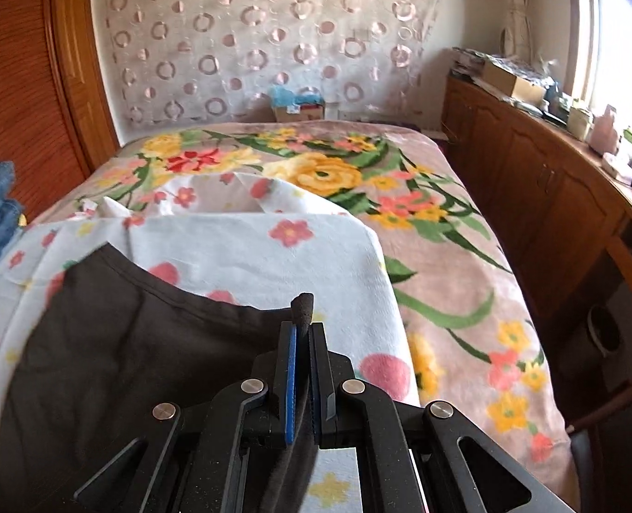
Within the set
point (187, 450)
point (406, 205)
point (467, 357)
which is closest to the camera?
point (187, 450)

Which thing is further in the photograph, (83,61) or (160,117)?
(160,117)

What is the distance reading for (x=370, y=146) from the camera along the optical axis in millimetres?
1153

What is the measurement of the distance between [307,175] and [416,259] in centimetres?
48.3

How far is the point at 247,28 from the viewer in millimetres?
1477

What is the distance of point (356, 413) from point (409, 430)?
0.01 m

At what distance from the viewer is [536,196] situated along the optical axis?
105.0 cm

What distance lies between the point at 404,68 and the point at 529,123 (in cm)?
100.8

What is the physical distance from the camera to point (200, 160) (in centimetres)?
104.0

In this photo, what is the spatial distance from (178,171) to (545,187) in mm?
1502

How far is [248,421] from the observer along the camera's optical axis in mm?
65

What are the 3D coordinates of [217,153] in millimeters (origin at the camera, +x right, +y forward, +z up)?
(-388, 1089, 415)

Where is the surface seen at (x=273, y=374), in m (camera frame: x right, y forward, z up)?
(-0.012, 0.083, -0.035)

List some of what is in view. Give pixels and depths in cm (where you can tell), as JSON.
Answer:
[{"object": "floral blanket", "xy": [349, 174], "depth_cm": 94.2}, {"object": "wooden wardrobe", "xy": [3, 82]}, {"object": "black pants", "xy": [128, 359]}, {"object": "wooden cabinet", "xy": [556, 185]}]

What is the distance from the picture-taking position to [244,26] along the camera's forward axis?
146.2 cm

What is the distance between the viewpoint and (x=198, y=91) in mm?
1754

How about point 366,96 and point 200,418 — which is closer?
point 200,418

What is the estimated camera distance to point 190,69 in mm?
1636
